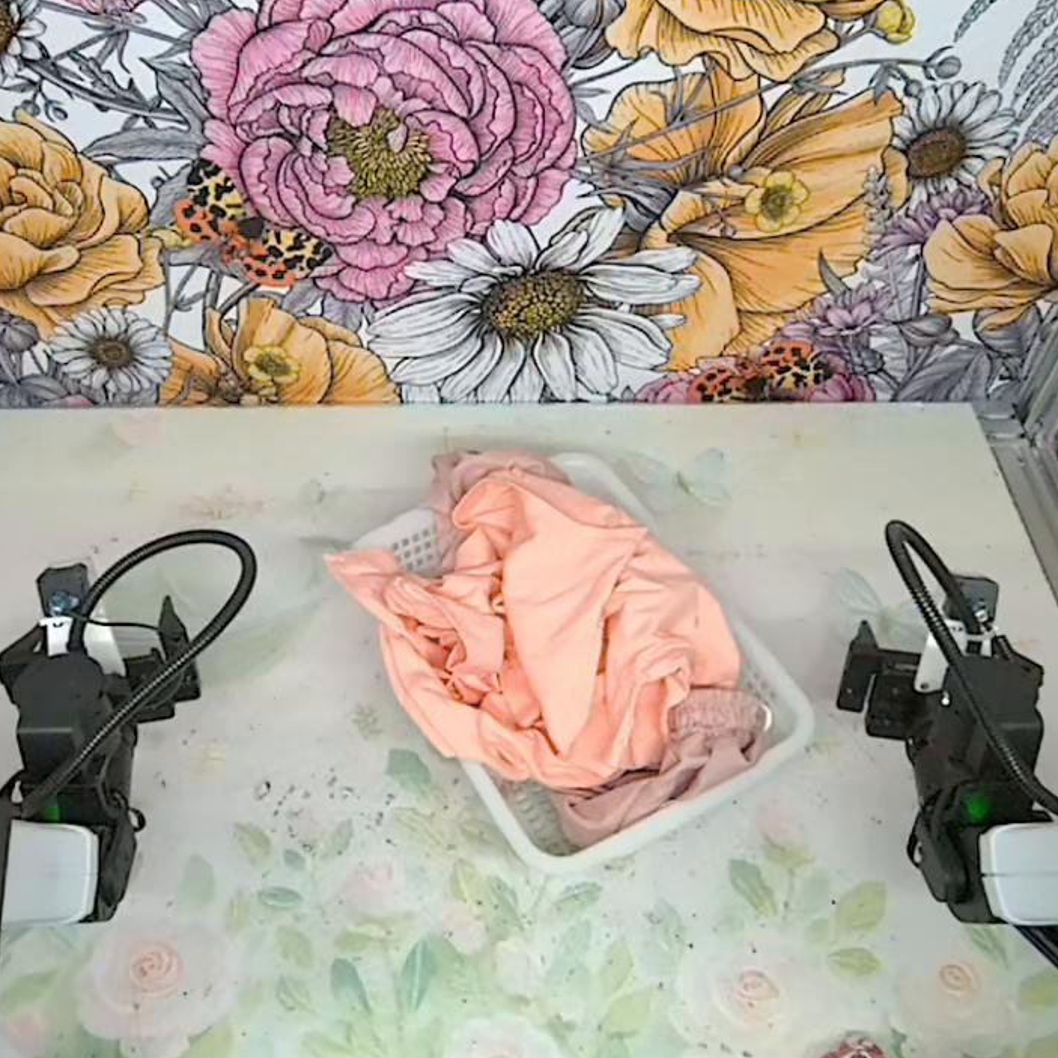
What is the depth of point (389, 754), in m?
0.977
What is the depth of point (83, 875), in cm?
68.2
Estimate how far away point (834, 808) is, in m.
0.958
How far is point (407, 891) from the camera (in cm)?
90.1
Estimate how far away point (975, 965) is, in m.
0.866
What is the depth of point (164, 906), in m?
0.893
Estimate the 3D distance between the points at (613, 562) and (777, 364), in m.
0.448
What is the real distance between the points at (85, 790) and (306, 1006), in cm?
25.2
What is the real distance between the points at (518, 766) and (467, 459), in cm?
27.0
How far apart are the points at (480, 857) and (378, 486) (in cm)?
40.4
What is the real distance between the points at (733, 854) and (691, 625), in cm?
19.0
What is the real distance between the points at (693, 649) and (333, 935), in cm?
35.5
